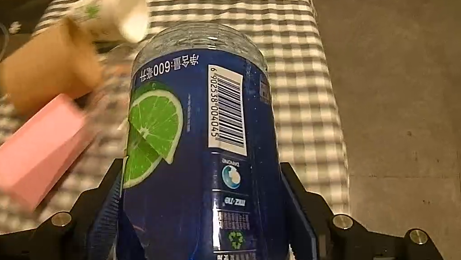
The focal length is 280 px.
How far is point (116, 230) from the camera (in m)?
0.088
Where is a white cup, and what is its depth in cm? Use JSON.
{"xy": [115, 14], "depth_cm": 27.0}
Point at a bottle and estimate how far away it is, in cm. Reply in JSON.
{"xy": [203, 192], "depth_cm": 8.3}
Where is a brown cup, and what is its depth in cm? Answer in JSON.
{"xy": [60, 61], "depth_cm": 22.6}
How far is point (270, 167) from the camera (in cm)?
9.9
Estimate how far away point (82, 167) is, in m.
0.245
